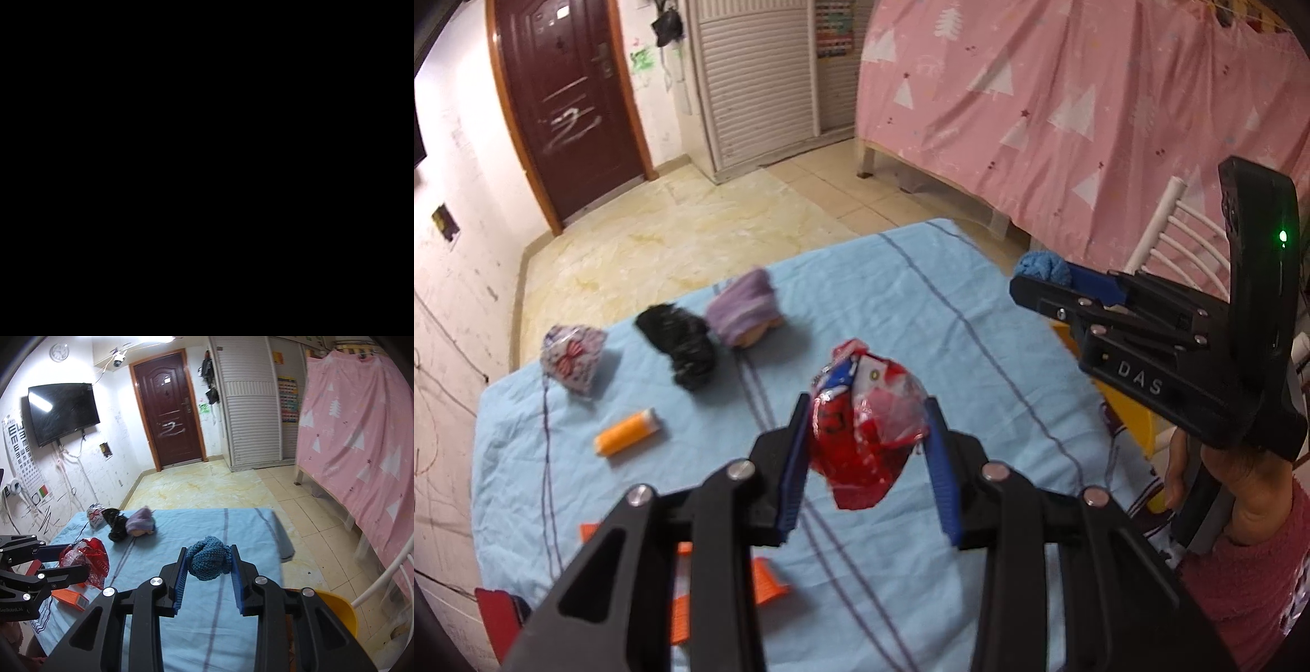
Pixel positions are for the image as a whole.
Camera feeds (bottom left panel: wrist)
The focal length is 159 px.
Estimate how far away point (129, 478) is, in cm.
214.2
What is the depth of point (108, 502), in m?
1.53
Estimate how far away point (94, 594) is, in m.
0.18
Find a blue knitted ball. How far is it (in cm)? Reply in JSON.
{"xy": [209, 561], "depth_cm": 9.9}
